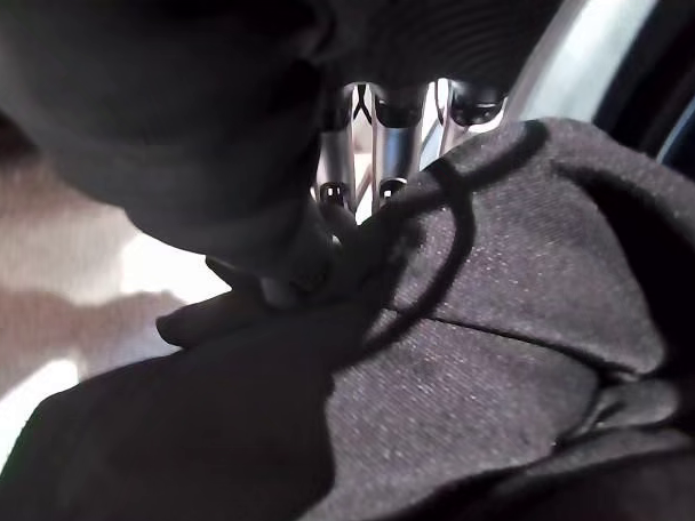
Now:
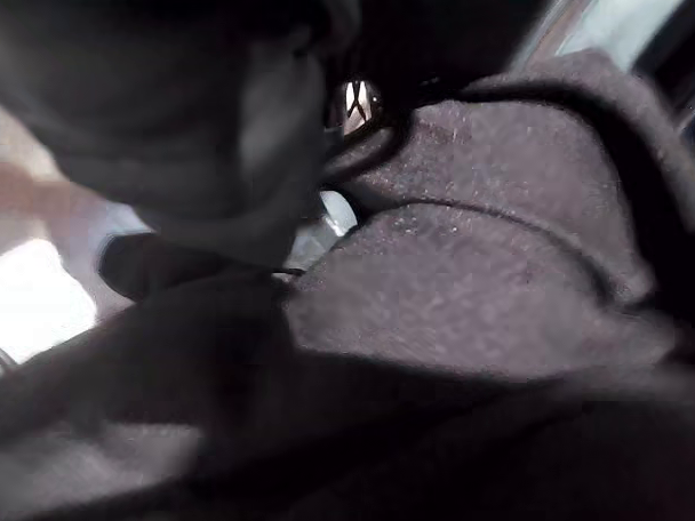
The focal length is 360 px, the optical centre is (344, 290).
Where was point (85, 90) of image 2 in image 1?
moved
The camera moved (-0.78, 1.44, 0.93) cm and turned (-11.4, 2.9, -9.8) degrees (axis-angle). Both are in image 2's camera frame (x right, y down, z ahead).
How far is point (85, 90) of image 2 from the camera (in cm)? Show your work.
In image 1: it moved, so can't triangulate
Depth ~ 6.4 cm
